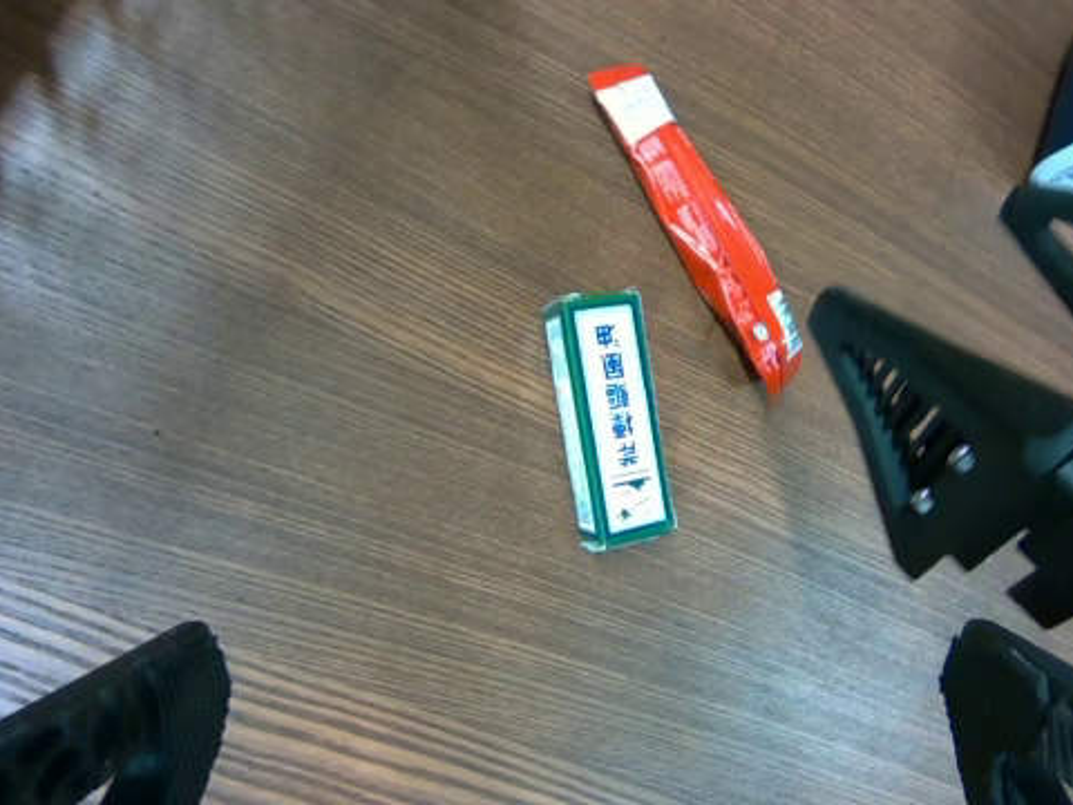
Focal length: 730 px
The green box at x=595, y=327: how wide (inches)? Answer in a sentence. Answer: The green box at x=595, y=327 has a width of 1.4 inches.
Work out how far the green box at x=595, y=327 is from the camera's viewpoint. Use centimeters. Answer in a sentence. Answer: Along the camera's viewing axis, the green box at x=595, y=327 is 27.1 centimeters out.
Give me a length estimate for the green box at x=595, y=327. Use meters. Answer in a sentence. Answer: The real-world length of the green box at x=595, y=327 comes to approximately 0.093 meters.
